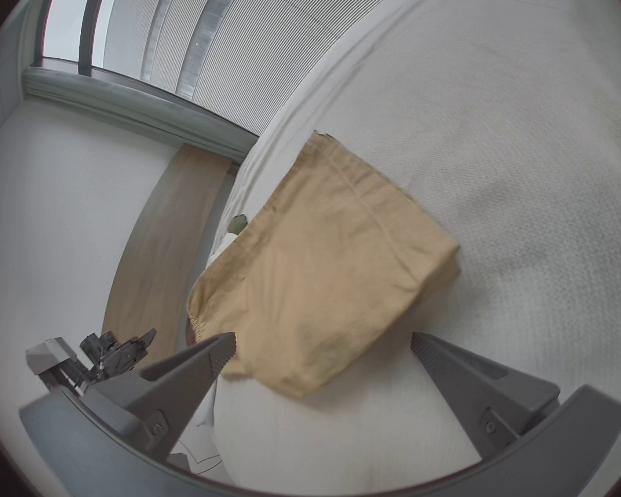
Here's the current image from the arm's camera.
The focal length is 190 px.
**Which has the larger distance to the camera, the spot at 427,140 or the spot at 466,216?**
spot at 427,140

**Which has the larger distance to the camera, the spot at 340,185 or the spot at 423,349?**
spot at 340,185

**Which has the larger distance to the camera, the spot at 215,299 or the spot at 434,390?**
spot at 215,299

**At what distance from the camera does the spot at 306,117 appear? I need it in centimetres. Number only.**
37

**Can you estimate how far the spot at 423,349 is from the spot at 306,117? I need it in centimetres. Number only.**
45

